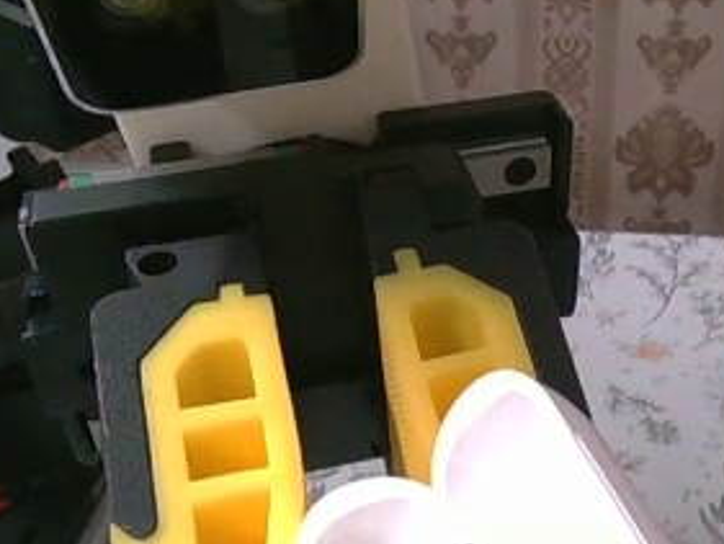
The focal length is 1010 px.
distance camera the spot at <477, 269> ~15.3 centimetres
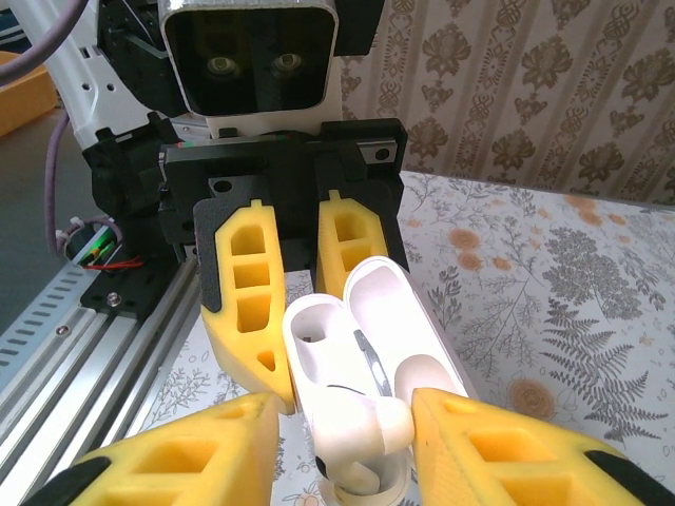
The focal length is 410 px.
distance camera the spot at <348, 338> ~11.4 centimetres
